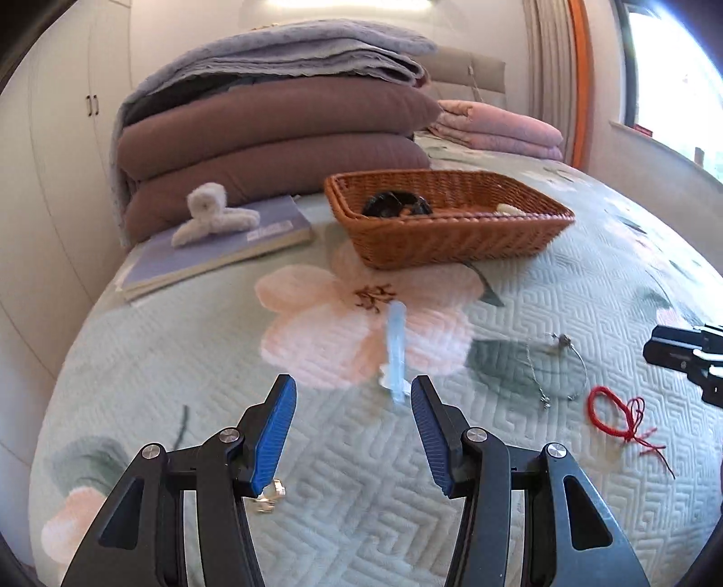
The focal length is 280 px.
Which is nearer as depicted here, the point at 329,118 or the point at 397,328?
the point at 397,328

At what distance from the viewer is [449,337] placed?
0.204 m

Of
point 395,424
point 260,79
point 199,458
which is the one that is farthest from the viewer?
point 260,79

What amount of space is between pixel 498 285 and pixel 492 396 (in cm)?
12.8

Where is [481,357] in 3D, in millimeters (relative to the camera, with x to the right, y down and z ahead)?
(91, 36, 186)

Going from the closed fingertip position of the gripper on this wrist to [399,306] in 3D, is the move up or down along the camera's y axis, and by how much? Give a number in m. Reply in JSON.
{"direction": "up", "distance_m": 0.036}

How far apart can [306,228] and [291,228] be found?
21mm

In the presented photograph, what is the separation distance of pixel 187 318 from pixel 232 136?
331mm

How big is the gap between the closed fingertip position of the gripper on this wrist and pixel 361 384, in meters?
0.048

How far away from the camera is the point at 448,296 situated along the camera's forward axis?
23.9cm

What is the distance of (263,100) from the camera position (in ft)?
1.165

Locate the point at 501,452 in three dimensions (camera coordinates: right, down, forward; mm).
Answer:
(42, 42, 65)

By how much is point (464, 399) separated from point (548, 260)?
9.39 inches

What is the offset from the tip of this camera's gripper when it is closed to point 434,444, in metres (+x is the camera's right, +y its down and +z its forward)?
(0.026, 0.011, -0.048)

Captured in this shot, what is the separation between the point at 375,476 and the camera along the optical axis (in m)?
0.131

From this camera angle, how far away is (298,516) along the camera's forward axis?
0.114 m

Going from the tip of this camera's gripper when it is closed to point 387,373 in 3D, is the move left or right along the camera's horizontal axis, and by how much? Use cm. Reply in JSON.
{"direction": "right", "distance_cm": 2.1}

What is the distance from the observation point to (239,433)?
7.5 cm

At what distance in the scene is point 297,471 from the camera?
0.134 meters

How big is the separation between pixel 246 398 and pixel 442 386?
131 millimetres

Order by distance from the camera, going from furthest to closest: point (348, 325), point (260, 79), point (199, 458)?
point (260, 79) > point (348, 325) > point (199, 458)

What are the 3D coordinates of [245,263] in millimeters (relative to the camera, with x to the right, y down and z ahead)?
(-129, -53, 304)

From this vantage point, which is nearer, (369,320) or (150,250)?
(369,320)

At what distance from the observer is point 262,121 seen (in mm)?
370

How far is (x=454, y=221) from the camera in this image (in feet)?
0.716

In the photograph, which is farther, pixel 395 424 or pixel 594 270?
pixel 594 270

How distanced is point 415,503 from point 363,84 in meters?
0.597
